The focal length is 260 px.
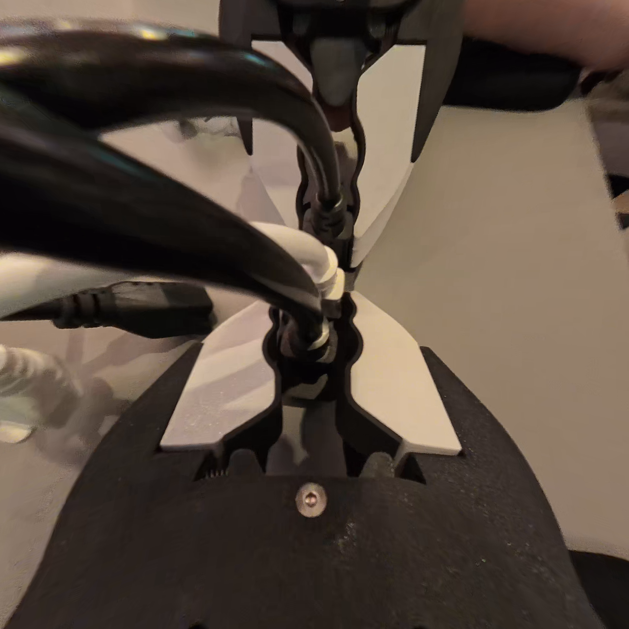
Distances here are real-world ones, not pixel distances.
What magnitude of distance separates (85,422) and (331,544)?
0.544 feet

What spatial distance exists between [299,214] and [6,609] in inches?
9.05

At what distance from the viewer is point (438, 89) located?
110 millimetres

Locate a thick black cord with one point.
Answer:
[170,231]

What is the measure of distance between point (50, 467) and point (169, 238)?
0.600 ft

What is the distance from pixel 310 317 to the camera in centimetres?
7.6

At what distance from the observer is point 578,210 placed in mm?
201

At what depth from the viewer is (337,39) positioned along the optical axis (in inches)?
4.57

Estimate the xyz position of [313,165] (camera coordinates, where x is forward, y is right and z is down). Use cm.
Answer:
(7.4, 0.0, -4.2)

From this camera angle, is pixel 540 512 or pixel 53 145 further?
pixel 540 512

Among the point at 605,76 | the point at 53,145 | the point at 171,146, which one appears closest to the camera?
the point at 53,145

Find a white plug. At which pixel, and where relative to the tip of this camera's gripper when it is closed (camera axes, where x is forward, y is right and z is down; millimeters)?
(328, 272), offset (-54, 6, -6)

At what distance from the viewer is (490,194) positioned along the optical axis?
0.662ft

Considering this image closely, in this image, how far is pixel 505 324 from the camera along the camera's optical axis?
17.4 cm

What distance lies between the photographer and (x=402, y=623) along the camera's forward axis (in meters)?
0.037

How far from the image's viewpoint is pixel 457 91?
0.714 ft

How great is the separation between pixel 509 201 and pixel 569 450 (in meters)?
0.172

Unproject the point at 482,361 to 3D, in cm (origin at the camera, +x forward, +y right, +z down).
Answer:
(16.6, 10.6, 2.9)

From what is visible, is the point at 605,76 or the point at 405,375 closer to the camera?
the point at 405,375
